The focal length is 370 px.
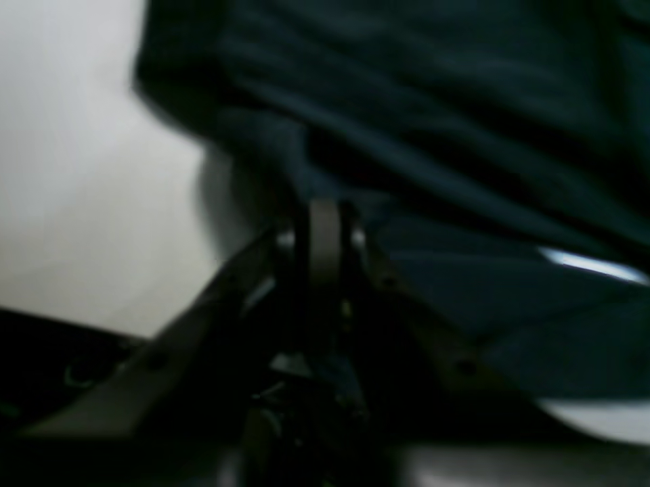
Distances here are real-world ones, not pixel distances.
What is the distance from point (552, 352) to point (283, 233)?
13.2 cm

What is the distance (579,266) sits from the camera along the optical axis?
16.7 cm

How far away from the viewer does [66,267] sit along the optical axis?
120mm

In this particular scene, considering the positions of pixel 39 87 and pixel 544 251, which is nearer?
pixel 39 87

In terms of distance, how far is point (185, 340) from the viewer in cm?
6.5

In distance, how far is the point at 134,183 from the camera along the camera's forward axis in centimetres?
13.0

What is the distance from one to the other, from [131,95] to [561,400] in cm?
21.2

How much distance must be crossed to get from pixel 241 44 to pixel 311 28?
30 millimetres

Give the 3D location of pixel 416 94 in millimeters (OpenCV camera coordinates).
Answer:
(39, -64, 160)

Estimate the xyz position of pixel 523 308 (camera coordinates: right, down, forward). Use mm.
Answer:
(83, 27, 158)

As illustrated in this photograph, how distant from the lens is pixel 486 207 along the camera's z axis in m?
0.157

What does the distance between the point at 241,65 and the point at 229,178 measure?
43mm

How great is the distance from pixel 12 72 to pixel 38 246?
0.063m

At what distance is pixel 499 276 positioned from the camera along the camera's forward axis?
156 mm

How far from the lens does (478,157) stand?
161 mm

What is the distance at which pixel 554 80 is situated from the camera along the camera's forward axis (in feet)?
0.590

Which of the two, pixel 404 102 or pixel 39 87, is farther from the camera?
pixel 404 102

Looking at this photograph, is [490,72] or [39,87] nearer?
[39,87]

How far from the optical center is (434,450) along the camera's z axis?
4.1cm

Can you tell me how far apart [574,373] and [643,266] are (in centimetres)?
6.5

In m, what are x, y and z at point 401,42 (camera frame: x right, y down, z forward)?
(0.033, -0.088, 0.162)
